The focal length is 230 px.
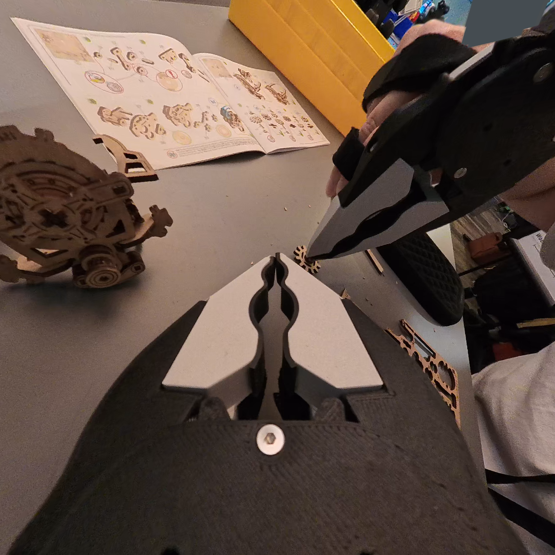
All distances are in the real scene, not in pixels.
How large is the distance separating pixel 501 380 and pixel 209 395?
400 millimetres

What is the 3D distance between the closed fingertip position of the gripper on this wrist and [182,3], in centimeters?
39.9

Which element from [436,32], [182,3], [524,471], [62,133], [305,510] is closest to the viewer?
[305,510]

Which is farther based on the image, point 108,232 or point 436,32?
point 436,32

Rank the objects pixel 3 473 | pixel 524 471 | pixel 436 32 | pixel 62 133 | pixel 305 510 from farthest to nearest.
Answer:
1. pixel 524 471
2. pixel 62 133
3. pixel 436 32
4. pixel 3 473
5. pixel 305 510

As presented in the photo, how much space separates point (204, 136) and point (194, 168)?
1.54 inches

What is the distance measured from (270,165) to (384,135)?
0.161 m

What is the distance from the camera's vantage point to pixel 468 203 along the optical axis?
15.1 centimetres

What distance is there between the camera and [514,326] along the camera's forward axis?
1.324m

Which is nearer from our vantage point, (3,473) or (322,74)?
(3,473)

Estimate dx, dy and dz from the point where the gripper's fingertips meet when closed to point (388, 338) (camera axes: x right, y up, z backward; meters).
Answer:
(0.038, -0.035, 0.074)

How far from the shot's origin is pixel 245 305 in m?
0.094

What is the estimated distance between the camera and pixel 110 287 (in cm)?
13.0

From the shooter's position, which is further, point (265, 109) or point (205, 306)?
point (265, 109)

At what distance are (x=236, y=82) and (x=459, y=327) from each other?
1.437 ft

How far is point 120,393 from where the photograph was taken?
6.3 centimetres

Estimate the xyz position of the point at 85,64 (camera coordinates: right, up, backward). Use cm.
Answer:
(-15.0, 16.7, -18.3)

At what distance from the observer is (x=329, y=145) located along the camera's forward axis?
36.1 cm

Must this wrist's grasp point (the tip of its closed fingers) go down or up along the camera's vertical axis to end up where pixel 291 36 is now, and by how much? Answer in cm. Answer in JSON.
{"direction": "up", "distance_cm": 33.8}

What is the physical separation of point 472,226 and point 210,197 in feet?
14.200

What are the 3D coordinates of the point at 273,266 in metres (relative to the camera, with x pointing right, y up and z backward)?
(-0.002, 0.006, -0.124)

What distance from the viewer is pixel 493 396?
291mm

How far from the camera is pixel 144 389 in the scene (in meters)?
0.064

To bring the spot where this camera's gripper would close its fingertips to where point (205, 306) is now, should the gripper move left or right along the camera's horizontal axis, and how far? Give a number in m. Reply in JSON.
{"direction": "left", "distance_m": 0.028}

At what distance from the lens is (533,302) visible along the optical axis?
118.8 centimetres

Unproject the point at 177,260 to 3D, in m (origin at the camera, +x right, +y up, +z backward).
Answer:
(-0.067, 0.011, -0.157)

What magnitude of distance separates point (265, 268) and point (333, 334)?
5.2cm
